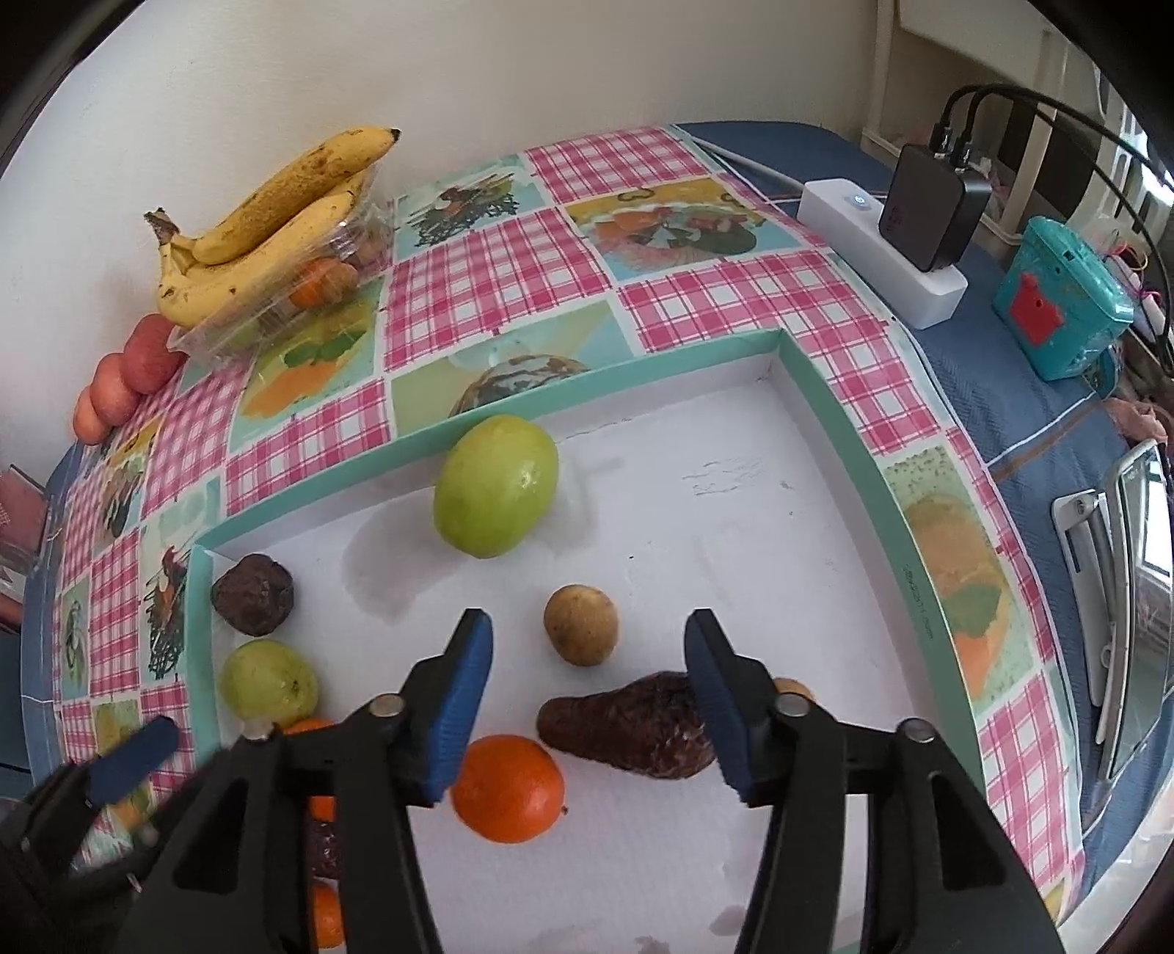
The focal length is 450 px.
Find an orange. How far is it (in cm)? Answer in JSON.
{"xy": [507, 789], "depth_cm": 10.8}
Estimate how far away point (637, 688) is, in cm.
12.2
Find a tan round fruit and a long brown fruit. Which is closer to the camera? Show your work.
Tan round fruit: pixel (580, 624), depth ≈ 13.5 cm
Long brown fruit: pixel (624, 723), depth ≈ 11.3 cm
Compare the depths: 11.3 < 13.5
Closer to the camera: long brown fruit
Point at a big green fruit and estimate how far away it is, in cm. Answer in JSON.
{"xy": [496, 485], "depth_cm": 14.1}
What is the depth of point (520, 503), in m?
0.144
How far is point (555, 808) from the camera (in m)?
0.110
